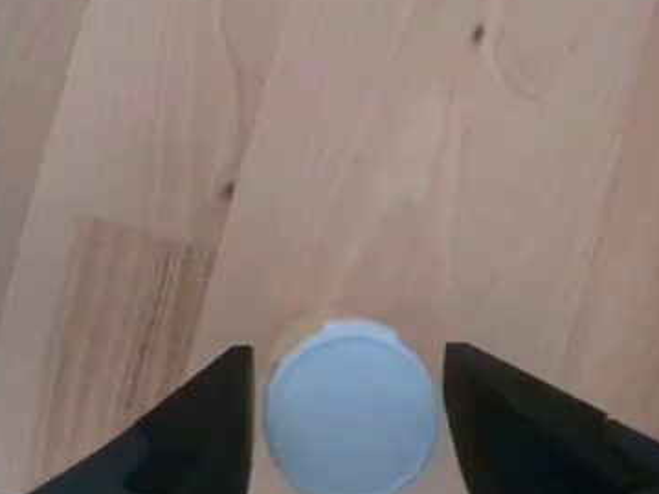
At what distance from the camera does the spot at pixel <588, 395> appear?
Estimated at 15.5 centimeters.

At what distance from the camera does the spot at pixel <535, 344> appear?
Estimated at 15.4 centimeters.

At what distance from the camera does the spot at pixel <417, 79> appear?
Estimated at 15.4 centimeters.

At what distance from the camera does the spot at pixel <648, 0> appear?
Estimated at 16.3 centimeters.

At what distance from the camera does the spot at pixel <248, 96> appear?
Estimated at 14.9 centimeters.

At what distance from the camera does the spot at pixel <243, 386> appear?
Estimated at 9.6 centimeters.

